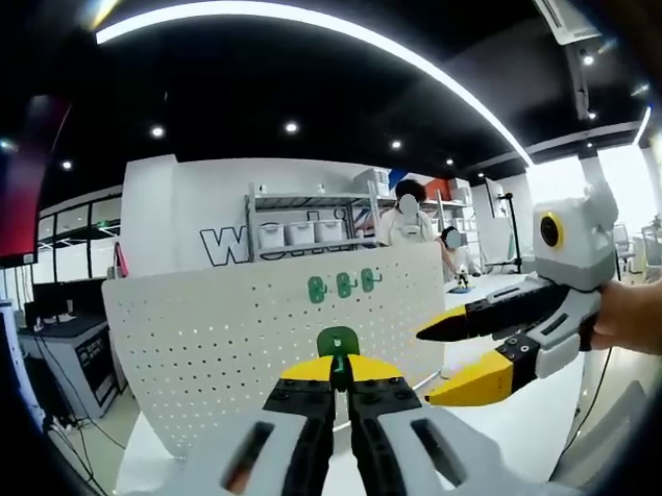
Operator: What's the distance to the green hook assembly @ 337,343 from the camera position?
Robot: Approximately 0.12 m.
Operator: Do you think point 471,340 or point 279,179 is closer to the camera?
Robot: Point 471,340 is in front.
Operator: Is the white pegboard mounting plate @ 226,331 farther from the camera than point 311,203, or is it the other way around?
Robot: Farther: point 311,203
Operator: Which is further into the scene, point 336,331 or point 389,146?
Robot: Point 389,146, I'd say.
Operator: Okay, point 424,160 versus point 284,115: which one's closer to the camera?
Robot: The closer one is point 284,115.
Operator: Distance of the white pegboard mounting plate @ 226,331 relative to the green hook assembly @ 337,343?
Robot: Approximately 0.24 m.
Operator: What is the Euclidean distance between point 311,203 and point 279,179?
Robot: It's about 0.58 m.
